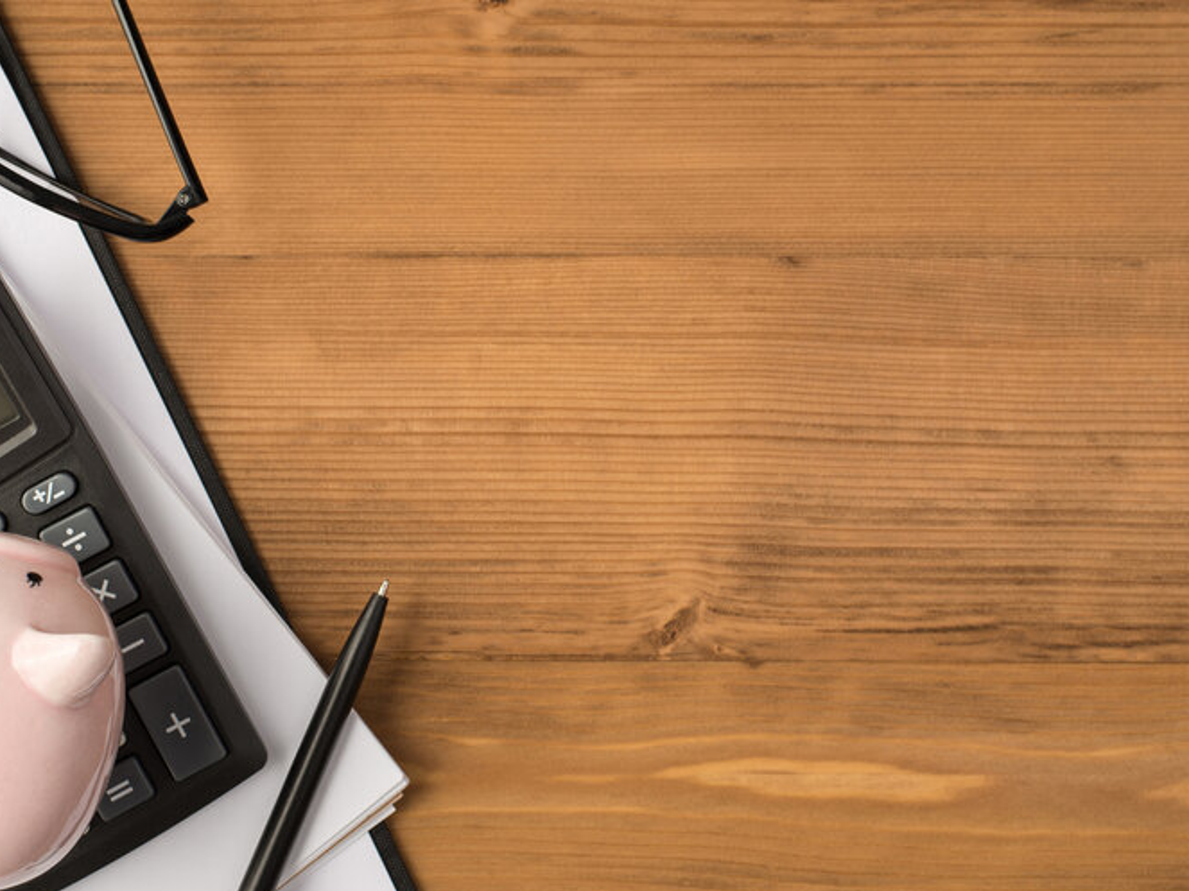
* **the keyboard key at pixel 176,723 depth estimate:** 43 cm
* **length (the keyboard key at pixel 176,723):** 3 cm
